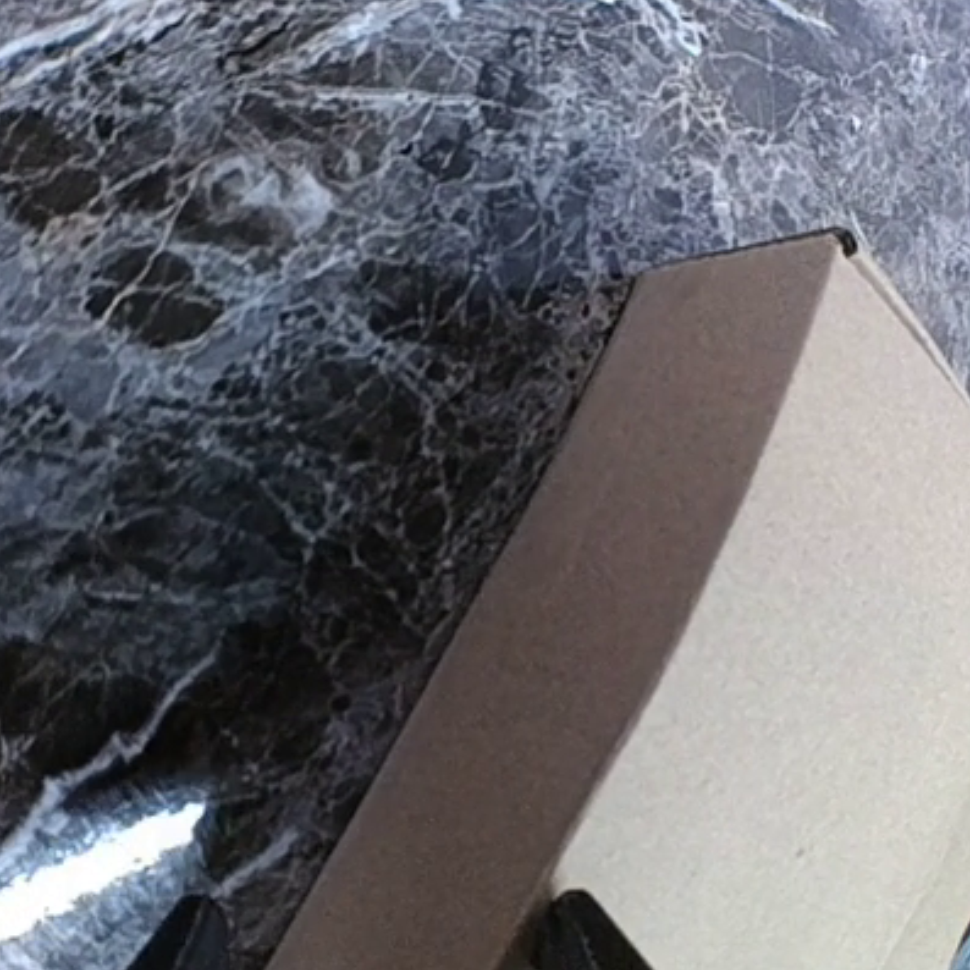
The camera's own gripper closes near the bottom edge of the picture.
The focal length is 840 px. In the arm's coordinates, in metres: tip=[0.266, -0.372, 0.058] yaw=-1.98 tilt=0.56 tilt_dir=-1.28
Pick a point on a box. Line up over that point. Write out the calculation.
Box: at (751, 682)
Going straight down, the gripper lands at: (278, 799)
Offset right in the picture ≈ 0.051 m
Offset up in the picture ≈ 0.025 m
Picture right, in the arm's axes = (cos(yaw), sin(yaw)) = (cos(-1.98), sin(-1.98)) = (-0.398, -0.917)
Picture up, in the arm's axes = (-sin(yaw), cos(yaw)) = (0.917, -0.398)
Move = offset right × picture right + offset up × picture up = 0.051 × (-0.398, -0.917) + 0.025 × (0.917, -0.398) = (0.003, -0.057) m
Goal = tip + move = (0.266, -0.372) + (0.003, -0.057) = (0.269, -0.429) m
Distance to move = √(0.003² + (-0.057)²) = 0.057 m
Lined up before the move (within 0.02 m)? 0.057 ≥ 0.02, so no
